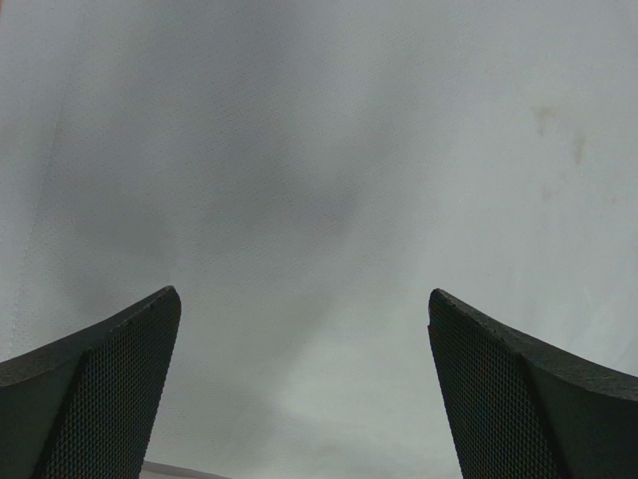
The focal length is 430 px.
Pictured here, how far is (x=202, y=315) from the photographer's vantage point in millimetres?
173

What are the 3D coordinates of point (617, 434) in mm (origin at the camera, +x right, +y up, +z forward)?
(41, -27, 60)

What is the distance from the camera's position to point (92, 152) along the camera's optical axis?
0.135 metres

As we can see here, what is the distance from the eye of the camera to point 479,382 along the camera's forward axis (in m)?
0.105

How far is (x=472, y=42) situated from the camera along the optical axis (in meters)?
0.175

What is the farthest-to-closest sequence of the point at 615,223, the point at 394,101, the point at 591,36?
the point at 615,223
the point at 591,36
the point at 394,101

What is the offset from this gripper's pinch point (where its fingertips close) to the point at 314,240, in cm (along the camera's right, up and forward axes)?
(0.4, 2.0, 3.2)

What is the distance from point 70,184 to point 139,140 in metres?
0.026

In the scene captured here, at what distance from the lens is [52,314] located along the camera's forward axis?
0.149 meters

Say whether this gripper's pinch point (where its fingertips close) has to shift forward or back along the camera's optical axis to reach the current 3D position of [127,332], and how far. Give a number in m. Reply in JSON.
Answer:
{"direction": "back", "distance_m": 0.045}

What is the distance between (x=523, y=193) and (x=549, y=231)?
35 mm

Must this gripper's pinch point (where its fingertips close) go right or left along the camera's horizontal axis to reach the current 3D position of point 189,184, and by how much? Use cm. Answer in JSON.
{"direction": "left", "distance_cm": 4.0}

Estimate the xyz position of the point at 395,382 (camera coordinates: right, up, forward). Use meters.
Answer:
(0.042, -0.079, 0.238)

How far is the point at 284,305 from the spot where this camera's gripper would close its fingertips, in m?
0.041

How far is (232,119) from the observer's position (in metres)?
0.149

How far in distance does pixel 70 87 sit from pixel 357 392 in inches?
7.39

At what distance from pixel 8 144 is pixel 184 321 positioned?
0.086 metres

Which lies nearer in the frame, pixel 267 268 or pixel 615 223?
pixel 267 268

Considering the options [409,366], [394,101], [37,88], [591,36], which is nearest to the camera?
[37,88]

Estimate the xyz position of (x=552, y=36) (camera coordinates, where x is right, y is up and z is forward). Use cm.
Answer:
(10.1, 8.8, 19.0)

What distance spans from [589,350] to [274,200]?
268 mm

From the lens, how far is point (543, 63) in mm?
193

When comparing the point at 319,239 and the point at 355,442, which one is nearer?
the point at 319,239

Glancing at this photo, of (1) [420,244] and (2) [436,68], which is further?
(1) [420,244]

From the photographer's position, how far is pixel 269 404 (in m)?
0.207

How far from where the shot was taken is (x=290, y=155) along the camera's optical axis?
0.162m

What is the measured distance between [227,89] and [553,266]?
0.689 feet
